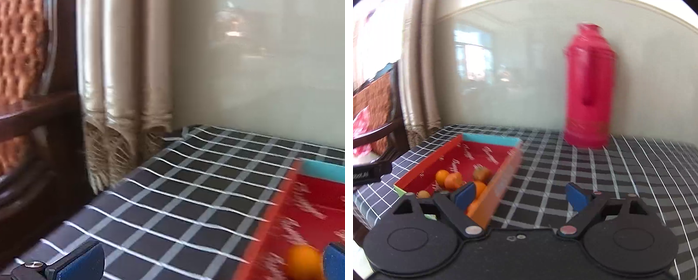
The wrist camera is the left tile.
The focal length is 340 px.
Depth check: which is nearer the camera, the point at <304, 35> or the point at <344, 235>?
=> The point at <344, 235> is nearer.
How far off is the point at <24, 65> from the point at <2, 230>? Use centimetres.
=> Just about 36.0 cm.
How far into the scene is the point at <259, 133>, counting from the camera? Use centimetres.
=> Close to 64.9 cm.
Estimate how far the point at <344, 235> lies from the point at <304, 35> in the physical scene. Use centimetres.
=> I get 38.5 cm.
